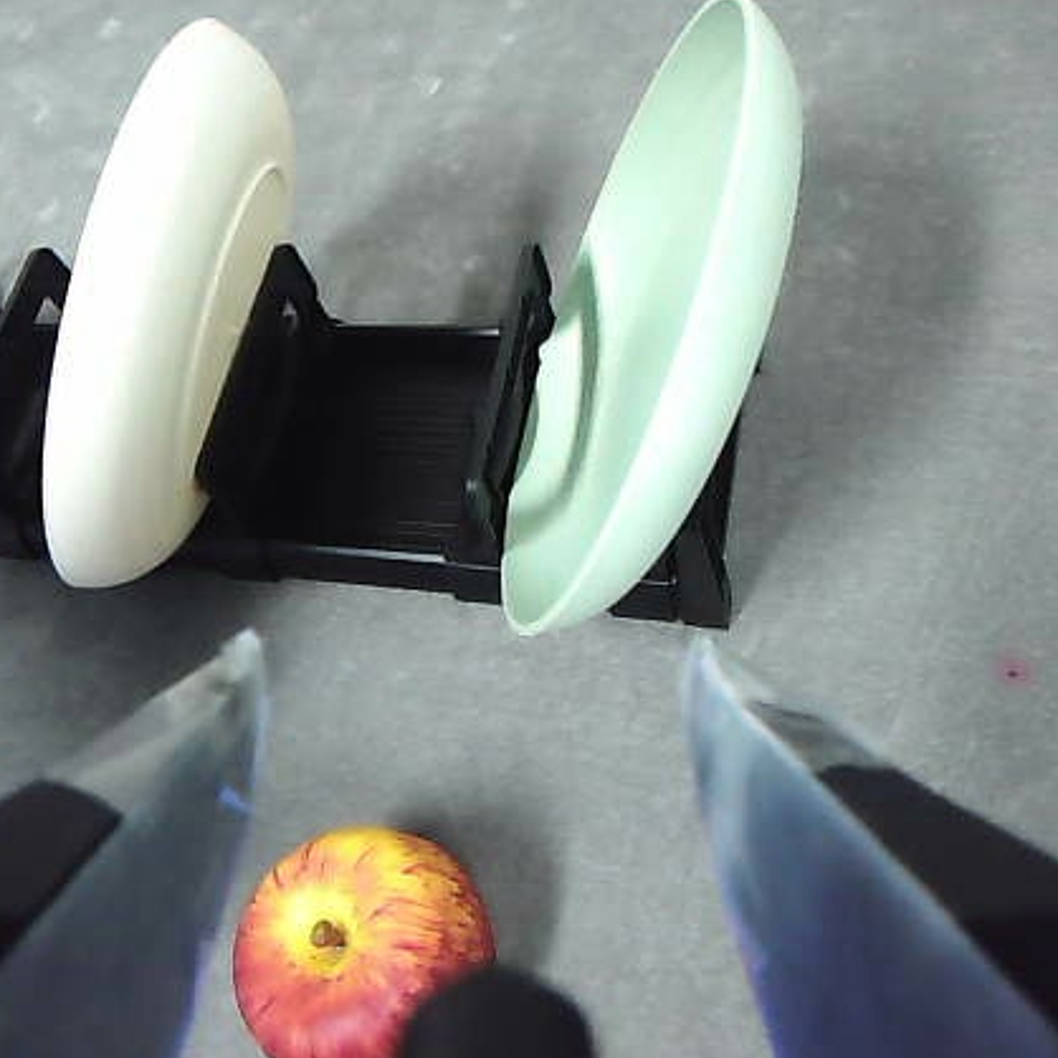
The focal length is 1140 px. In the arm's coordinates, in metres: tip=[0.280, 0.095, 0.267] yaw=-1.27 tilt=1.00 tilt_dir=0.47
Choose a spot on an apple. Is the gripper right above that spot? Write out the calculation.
Apple: pixel (365, 920)
Going straight down, the gripper lands at: (688, 1027)
Offset right in the image ≈ -0.079 m
Offset up in the image ≈ 0.019 m
Image right, in the arm's axes = (cos(yaw), sin(yaw)) = (cos(-1.27), sin(-1.27)) = (0.296, -0.955)
Image up, in the arm's axes = (-sin(yaw), cos(yaw)) = (0.955, 0.296)
Move = offset right × image right + offset up × image up = -0.079 × (0.296, -0.955) + 0.019 × (0.955, 0.296) = (-0.005, 0.081) m
Goal = tip + move = (0.280, 0.095) + (-0.005, 0.081) = (0.275, 0.176) m
Distance to move = √((-0.005)² + 0.081²) = 0.081 m
Lined up (within 0.02 m)? 0.081 ≥ 0.02, so no
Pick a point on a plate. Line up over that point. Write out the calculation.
Plate: pixel (669, 198)
Going straight down, the gripper lands at: (688, 1027)
Offset right in the image ≈ 0.027 m
Offset up in the image ≈ 0.243 m
Image right, in the arm's axes = (cos(yaw), sin(yaw)) = (cos(-1.27), sin(-1.27)) = (0.296, -0.955)
Image up, in the arm's axes = (-sin(yaw), cos(yaw)) = (0.955, 0.296)
Move = offset right × image right + offset up × image up = 0.027 × (0.296, -0.955) + 0.243 × (0.955, 0.296) = (0.240, 0.046) m
Goal = tip + move = (0.280, 0.095) + (0.240, 0.046) = (0.520, 0.141) m
Distance to move = √(0.240² + 0.046²) = 0.244 m
Lined up to begin with (within 0.02 m)? 0.244 ≥ 0.02, so no
